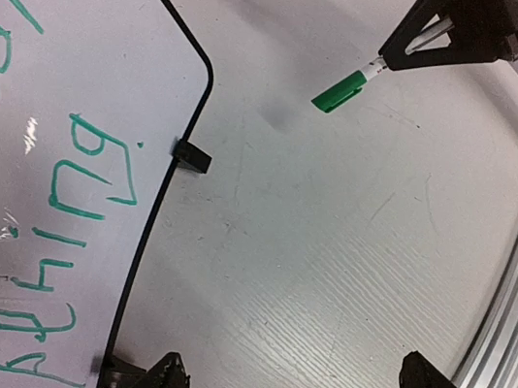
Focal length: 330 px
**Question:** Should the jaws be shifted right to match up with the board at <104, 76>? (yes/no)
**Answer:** no

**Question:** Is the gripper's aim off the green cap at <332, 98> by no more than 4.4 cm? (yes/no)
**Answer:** no

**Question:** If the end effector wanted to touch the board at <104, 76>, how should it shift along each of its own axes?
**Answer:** left by 10.5 cm / up by 8.4 cm / forward by 10.1 cm

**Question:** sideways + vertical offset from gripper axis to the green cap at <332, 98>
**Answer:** right by 2.4 cm / up by 5.6 cm

